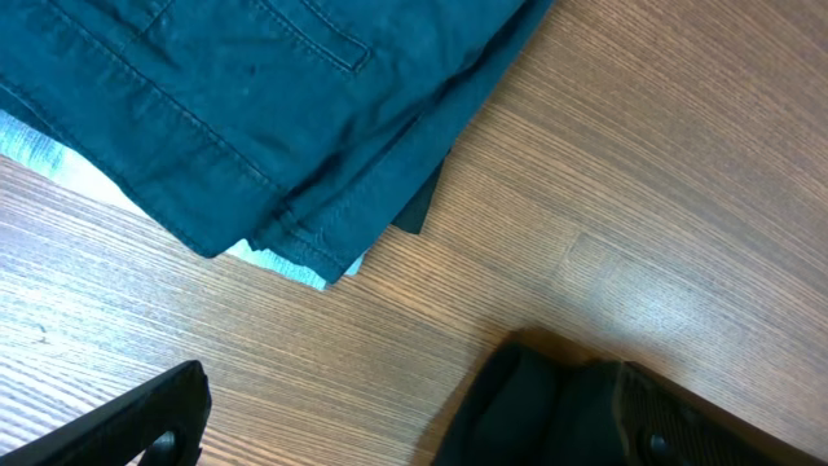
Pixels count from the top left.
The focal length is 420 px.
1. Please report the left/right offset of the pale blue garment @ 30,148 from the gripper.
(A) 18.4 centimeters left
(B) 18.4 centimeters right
(A) 18.4 centimeters left
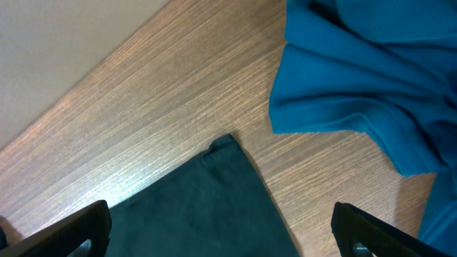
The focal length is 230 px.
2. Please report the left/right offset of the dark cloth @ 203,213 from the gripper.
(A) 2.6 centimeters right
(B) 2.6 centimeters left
(B) 2.6 centimeters left
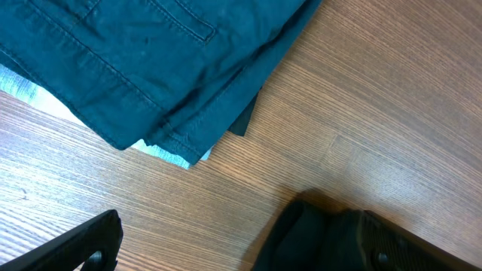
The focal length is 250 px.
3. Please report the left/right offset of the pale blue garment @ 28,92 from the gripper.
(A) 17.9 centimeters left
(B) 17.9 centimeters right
(A) 17.9 centimeters left
